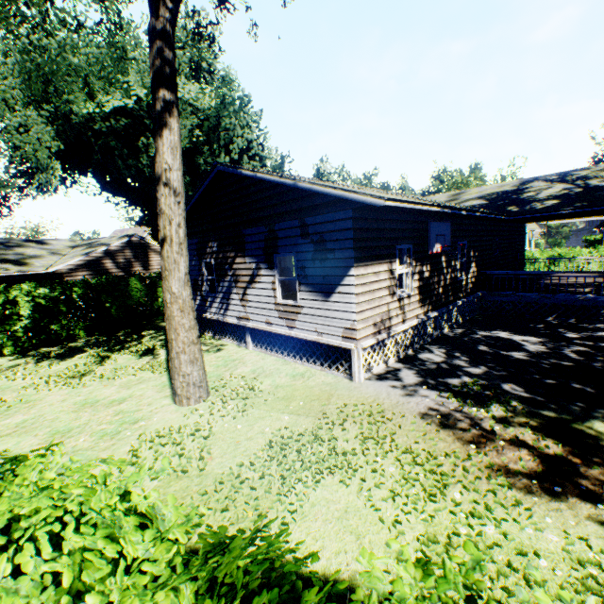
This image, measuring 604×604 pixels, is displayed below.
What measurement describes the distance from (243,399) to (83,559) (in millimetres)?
5772

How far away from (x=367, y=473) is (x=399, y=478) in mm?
485

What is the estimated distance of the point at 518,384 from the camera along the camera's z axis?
737 centimetres

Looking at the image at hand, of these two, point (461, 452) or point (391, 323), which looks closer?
point (461, 452)

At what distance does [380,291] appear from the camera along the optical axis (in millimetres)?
8477

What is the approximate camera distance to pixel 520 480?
14.6 feet

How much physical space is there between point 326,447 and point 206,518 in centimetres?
221

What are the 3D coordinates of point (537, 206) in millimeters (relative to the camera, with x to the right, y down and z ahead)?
(9935, -4042, 12742)

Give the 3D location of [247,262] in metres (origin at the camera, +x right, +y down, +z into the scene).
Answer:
(-1.94, -1.40, 10.81)

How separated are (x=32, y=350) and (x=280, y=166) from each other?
107 feet

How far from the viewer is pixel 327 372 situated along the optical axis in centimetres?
888

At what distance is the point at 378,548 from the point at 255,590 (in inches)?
114

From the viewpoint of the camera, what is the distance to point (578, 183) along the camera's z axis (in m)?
13.5

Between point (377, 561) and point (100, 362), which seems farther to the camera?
point (100, 362)

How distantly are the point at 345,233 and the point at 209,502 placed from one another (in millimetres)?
6118

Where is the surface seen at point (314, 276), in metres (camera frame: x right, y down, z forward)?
(0.36, -0.74, 8.55)

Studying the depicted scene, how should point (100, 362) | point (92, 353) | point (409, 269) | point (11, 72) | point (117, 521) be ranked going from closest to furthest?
1. point (117, 521)
2. point (409, 269)
3. point (100, 362)
4. point (92, 353)
5. point (11, 72)

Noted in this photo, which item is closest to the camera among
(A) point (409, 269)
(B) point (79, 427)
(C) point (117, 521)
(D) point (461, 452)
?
(C) point (117, 521)

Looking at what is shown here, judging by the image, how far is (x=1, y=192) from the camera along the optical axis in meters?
35.9

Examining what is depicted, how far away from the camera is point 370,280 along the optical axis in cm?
808

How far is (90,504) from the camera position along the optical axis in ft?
5.59

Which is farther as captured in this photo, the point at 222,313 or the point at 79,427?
the point at 222,313

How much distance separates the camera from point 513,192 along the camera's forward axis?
15391mm
